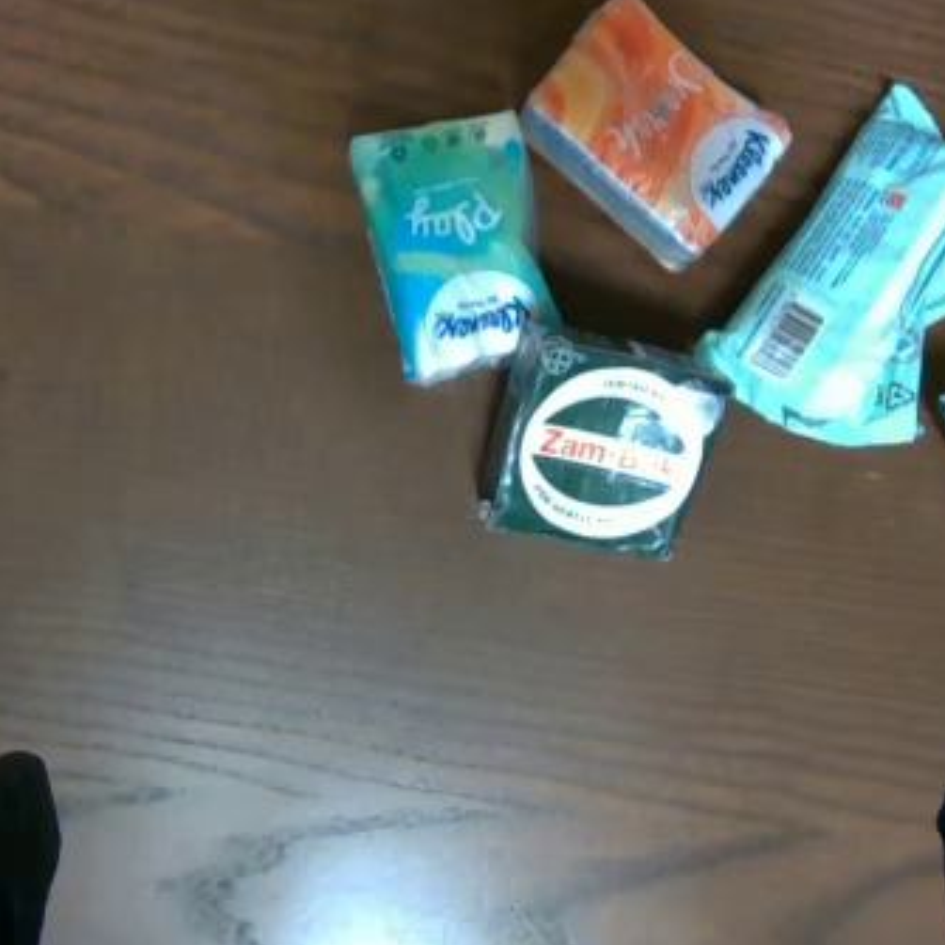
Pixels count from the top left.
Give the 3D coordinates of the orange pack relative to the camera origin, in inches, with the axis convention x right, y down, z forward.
(2.1, -4.1, 11.2)
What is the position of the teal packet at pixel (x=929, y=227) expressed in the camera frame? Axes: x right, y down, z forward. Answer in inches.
(5.4, -3.2, 11.4)
